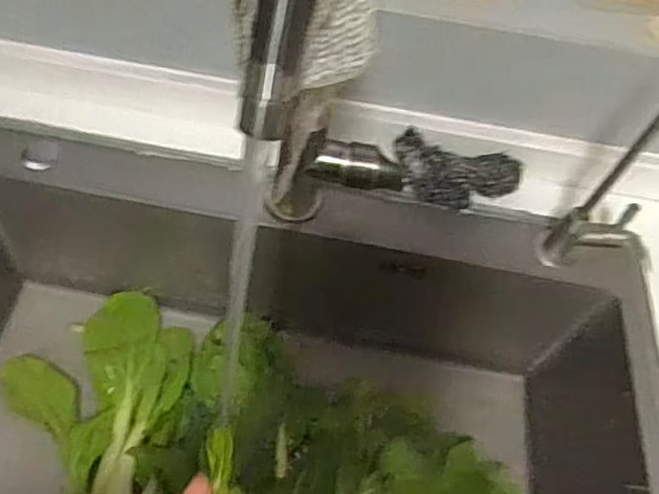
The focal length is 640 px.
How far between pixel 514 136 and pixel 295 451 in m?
0.386

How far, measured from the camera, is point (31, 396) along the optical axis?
2.186ft

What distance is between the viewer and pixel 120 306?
2.340ft

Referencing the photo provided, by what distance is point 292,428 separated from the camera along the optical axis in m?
0.672

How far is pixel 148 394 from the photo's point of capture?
671mm

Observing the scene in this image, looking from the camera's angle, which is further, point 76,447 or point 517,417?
point 517,417

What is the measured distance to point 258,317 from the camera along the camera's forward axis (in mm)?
750

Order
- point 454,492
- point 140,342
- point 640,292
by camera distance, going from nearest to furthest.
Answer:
point 454,492 → point 640,292 → point 140,342

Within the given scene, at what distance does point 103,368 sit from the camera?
2.212 ft

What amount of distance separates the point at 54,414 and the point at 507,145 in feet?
1.800

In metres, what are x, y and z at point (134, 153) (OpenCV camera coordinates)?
(-0.199, -0.095, 0.630)

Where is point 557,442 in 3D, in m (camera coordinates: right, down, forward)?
(0.227, 0.196, 0.670)

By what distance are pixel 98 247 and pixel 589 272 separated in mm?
513

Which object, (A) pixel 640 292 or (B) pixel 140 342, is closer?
(A) pixel 640 292

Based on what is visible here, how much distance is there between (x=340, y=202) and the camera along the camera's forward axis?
62.0cm

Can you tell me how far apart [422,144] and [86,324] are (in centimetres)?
41.2

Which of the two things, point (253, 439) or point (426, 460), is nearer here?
point (426, 460)

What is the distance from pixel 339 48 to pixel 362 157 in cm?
26.6

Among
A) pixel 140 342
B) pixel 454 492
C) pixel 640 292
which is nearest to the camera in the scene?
pixel 454 492

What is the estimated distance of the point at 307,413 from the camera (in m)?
0.683

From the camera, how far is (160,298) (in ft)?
2.435

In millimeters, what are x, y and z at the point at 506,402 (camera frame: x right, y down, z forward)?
(197, 174, 743)

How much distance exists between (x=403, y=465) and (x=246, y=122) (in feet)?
0.798
